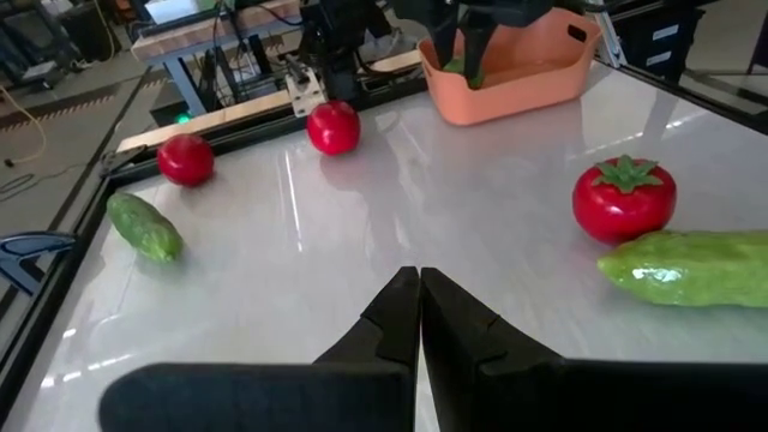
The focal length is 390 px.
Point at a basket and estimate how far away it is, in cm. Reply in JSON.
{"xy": [537, 59], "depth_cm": 53.8}
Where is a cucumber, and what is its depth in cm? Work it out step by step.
Position in the image: (145, 228)
Edges: (128, 242), (158, 211)
Size in the image = √((158 - 128)² + (242 - 211)²) = 43 px
Physical size ≈ 4.3 cm
Distance from the camera = focal length · physical size / size in the image = 390 · 4.3 / 43 = 39.0 cm
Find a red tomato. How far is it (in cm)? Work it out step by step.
Position in the image: (331, 120)
Edges: (307, 127), (360, 127)
Size in the image = 360 - 307 = 53 px
Physical size ≈ 6.5 cm
Distance from the camera = focal length · physical size / size in the image = 390 · 6.5 / 53 = 47.8 cm
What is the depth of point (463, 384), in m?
0.07
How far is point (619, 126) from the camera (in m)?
0.43
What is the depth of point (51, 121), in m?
3.44
